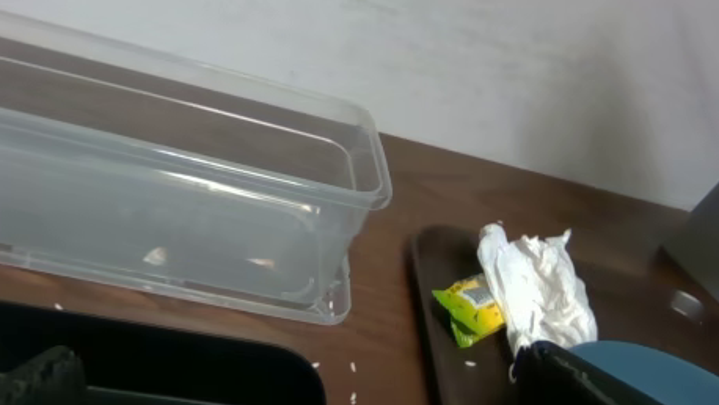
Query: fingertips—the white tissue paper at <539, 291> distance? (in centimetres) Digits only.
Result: 32
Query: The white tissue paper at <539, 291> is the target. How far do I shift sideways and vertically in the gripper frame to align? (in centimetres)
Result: 17 right, 15 down
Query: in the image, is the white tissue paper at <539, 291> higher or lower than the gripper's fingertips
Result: higher
